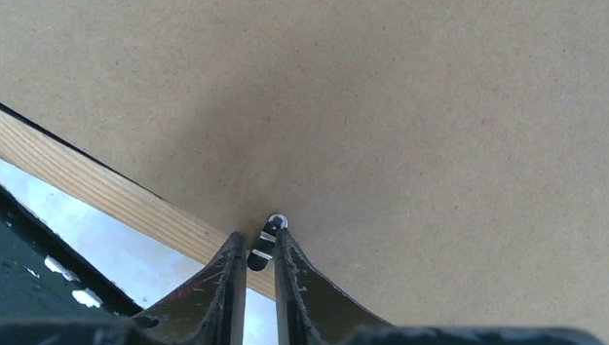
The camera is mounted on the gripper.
Which has more distance from the camera: the spot at (60, 188) or the spot at (177, 332)? -> spot at (60, 188)
How much more distant than the spot at (297, 313) is the spot at (539, 320) (centimetres)? -> 10.9
What's the distance to the spot at (429, 294) from the camera position (centimetres)? -> 17.7
what is distance of the spot at (516, 74) to the camera
Measure in centimetres. -> 16.4
How far is the spot at (297, 313) located from the spot at (107, 311) (centimetres)? -> 12.1
Distance of the spot at (107, 311) from the lens (centimetres)? -> 16.5
